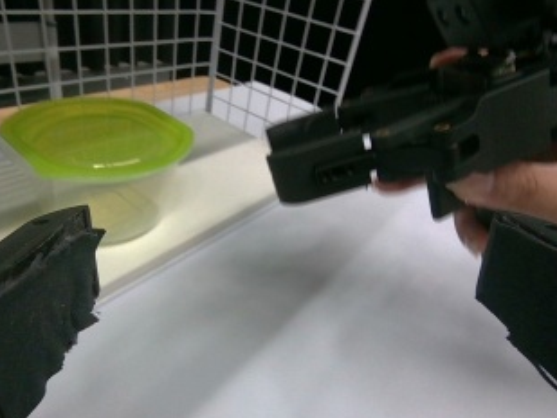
Input: I need to know: is the surface at (269, 276) nearer the camera than the surface at (336, 226) is? Yes or no?
Output: yes
Input: Where along the depth axis is the surface at (53, 132), counting from the camera? (in cm)
Output: 22.1 centimetres
Input: Say the depth of the surface at (51, 114). (in cm)
Output: 23.5 centimetres
Input: In this picture, how far from the camera is the surface at (168, 337)? (in cm)
Output: 21.3 centimetres
